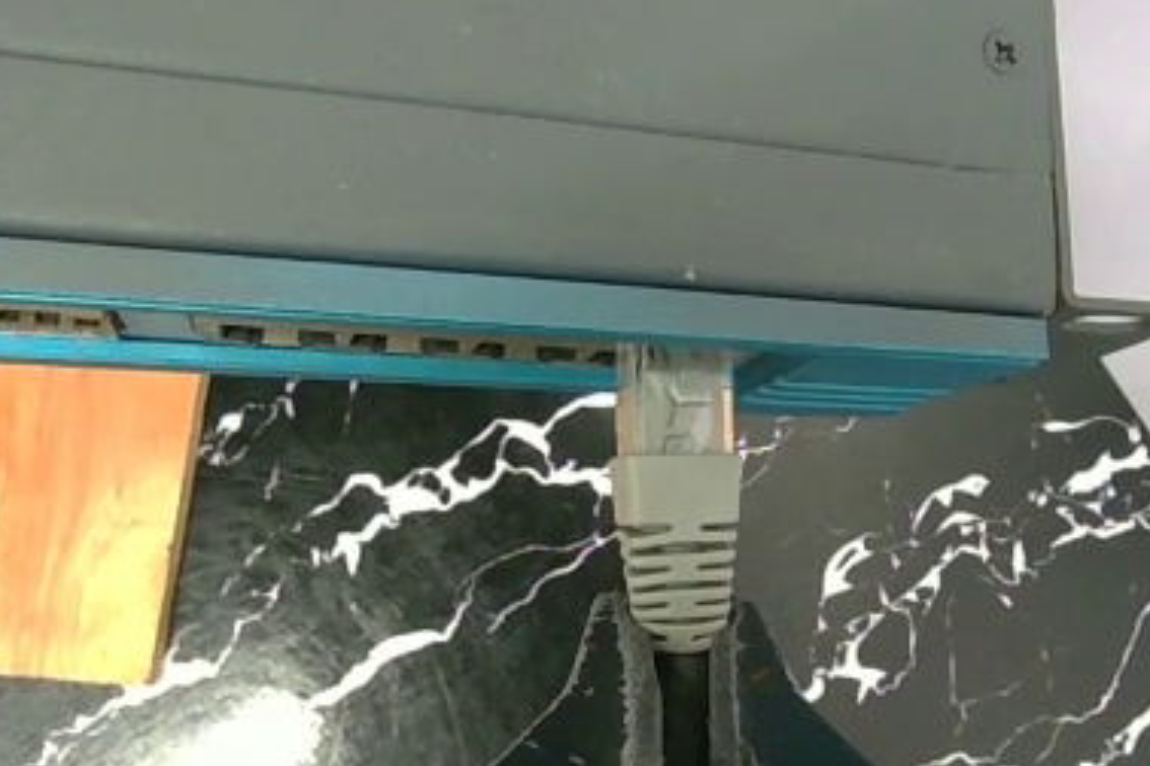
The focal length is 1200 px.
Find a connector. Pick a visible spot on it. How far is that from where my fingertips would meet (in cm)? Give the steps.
Where the fingertips would meet: at (688, 624), depth ≈ 14.9 cm
Connector: at (679, 469), depth ≈ 12.3 cm
Forward = object depth - fingertip depth = 12.3 - 14.9 = -2.6 cm
Right of the fingertips ≈ -0.1 cm
Down from the fingertips ≈ -1.9 cm
Straight-line distance = √(forward² + right² + down²) = √((-2.6)² + (-0.1)² + (-1.9)²) = 3.2 cm
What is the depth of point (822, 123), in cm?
11.8
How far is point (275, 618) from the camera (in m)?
0.390
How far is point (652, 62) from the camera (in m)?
0.113
